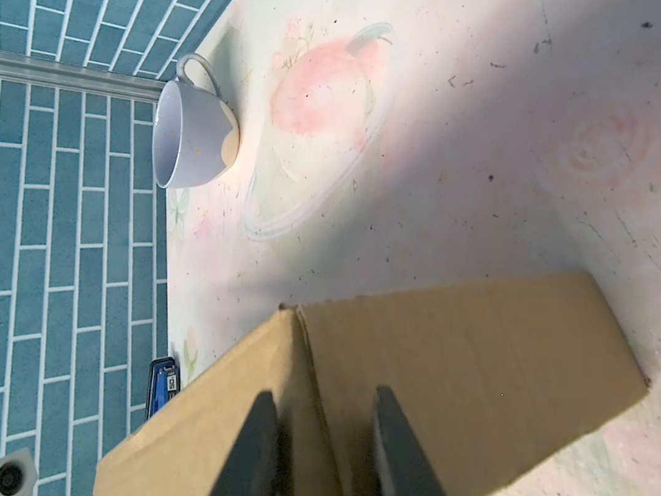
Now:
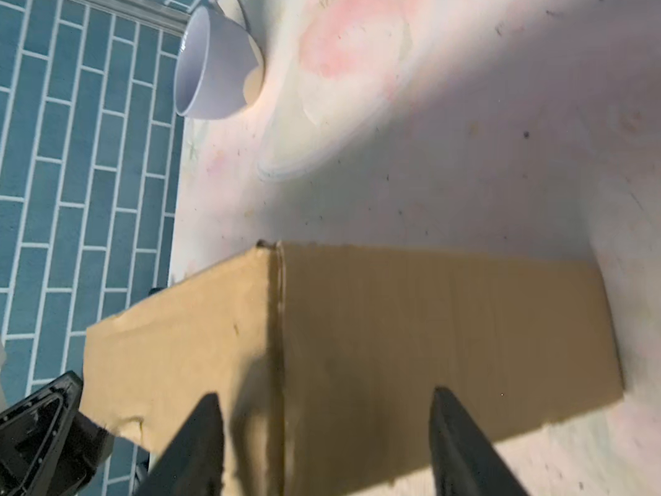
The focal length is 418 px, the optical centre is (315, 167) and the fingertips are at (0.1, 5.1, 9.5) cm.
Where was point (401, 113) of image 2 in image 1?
[374, 164]
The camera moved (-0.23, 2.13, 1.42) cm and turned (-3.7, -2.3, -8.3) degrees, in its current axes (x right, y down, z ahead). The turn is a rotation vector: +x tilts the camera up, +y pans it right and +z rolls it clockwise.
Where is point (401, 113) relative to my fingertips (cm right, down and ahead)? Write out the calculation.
In image 1: (374, 164)
Lens distortion: small, but non-square pixels can throw off triangulation
Estimated depth ≈ 30.1 cm
Right of the camera ≈ 6.2 cm
Down from the camera ≈ -3.6 cm
Offset = (right, down, depth) - fingertips = (6.2, -3.6, 30.1) - (0.1, 5.1, 9.5) = (6.1, -8.7, 20.6) cm
Between the fingers? no
